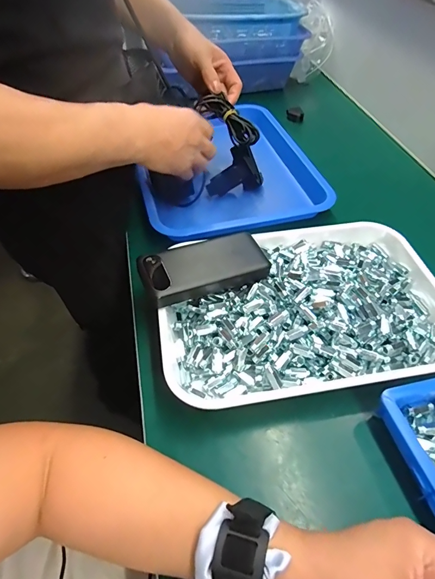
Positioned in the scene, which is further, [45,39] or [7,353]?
[7,353]

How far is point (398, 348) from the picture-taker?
406 mm

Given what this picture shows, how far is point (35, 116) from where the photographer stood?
303mm

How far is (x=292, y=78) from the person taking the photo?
949 mm

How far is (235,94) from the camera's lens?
579 millimetres

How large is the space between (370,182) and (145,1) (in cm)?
52.3

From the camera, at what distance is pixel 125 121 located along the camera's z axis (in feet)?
1.226

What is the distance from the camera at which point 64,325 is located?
1.358 m

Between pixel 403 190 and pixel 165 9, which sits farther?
pixel 403 190

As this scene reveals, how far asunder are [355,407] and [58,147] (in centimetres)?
39.6

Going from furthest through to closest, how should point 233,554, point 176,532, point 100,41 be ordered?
point 100,41
point 176,532
point 233,554

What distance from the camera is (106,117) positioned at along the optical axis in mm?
363

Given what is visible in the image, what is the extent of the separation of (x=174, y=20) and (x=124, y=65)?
16.4 cm

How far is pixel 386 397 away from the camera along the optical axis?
1.164 ft

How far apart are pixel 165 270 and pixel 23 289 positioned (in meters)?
1.234

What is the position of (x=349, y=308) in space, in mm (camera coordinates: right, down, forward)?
(161, 23, 439)

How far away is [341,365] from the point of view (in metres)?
0.387

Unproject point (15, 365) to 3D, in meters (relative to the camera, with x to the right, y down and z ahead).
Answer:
(-0.734, 0.278, 1.309)

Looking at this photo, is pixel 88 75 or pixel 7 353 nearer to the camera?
pixel 88 75

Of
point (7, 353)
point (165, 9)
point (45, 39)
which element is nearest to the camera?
point (45, 39)

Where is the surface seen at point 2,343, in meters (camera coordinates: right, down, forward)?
(-0.797, 0.199, 1.338)

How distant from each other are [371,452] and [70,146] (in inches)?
16.47

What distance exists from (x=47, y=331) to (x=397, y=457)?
128.4 cm
